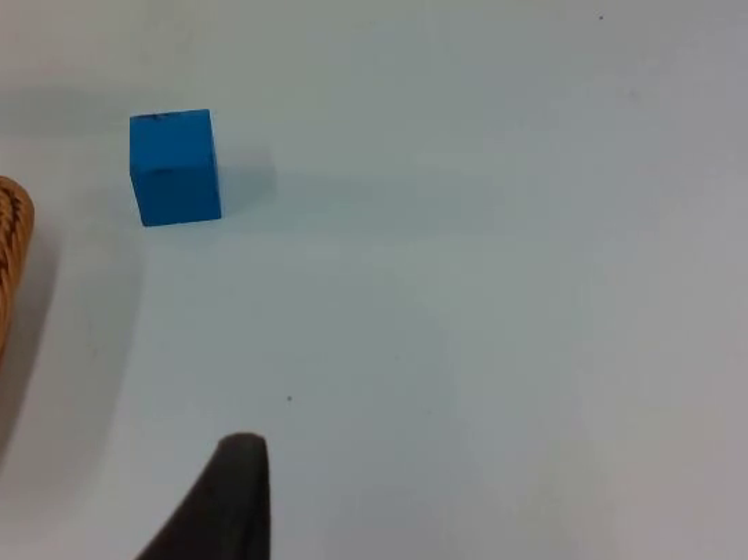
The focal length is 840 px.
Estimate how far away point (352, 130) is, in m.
0.581
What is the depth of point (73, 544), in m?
0.397
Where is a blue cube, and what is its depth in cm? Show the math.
Location: (173, 167)
Opposite edges: (168, 112), (179, 224)
Span in the image = √((179 - 168)² + (224 - 112)²) = 113 px
Physical span ≈ 7.0 cm
Distance from the camera = focal length × physical span / span in the image = 840 × 7.0 / 113 = 52.0 cm
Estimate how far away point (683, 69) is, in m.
0.611
